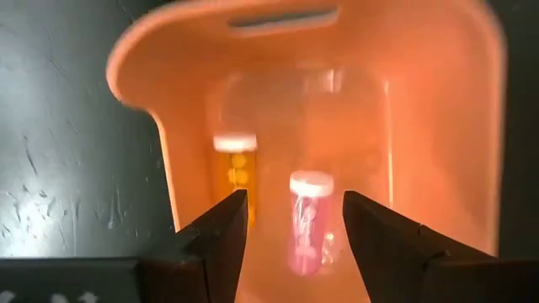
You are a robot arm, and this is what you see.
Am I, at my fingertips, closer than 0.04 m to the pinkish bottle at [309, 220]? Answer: No
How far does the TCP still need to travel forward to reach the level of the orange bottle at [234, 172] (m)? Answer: 0.069 m ahead.
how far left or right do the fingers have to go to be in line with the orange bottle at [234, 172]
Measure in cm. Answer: Something like 3.5 cm left.
